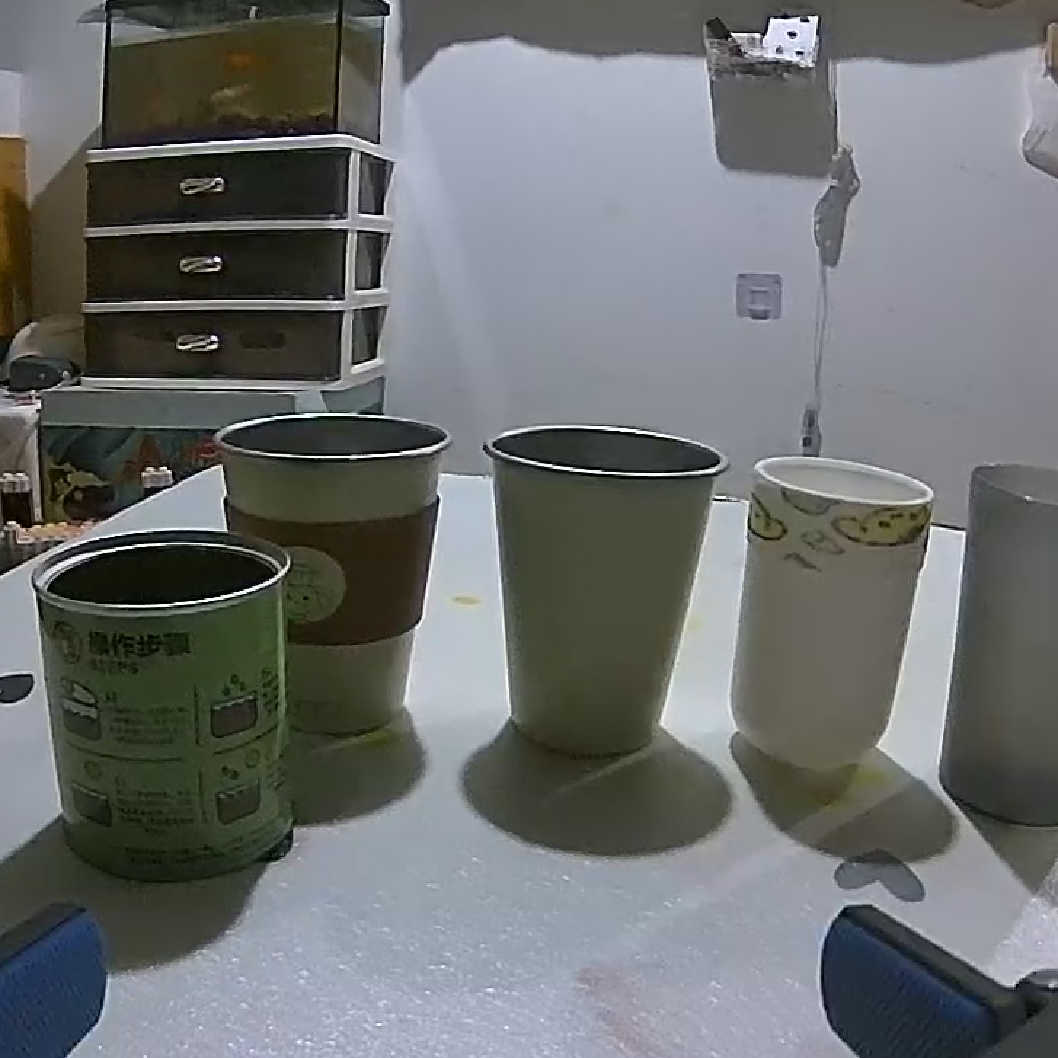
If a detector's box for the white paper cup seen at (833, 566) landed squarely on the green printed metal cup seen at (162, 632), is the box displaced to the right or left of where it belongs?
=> left
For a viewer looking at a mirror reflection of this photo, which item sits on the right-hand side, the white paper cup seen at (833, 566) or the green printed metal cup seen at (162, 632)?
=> the green printed metal cup
